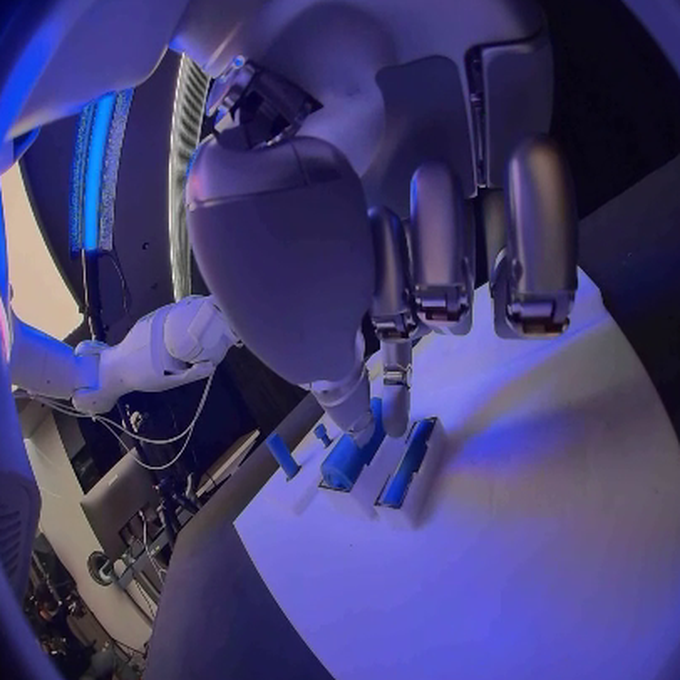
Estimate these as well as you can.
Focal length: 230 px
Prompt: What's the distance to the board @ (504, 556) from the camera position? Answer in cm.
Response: 4.7 cm from the camera.

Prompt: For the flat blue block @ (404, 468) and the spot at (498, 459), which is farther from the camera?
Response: The flat blue block @ (404, 468) is deeper.

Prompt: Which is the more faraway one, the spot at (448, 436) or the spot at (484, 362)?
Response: The spot at (484, 362) is further away.

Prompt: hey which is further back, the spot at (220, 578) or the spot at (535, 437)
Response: My answer is the spot at (220, 578).

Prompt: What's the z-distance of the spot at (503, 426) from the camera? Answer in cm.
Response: Roughly 9.2 cm from the viewpoint.

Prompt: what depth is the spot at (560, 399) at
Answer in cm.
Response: Around 7.2 cm.

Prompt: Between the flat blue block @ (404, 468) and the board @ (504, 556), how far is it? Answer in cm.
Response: Roughly 6.3 cm.

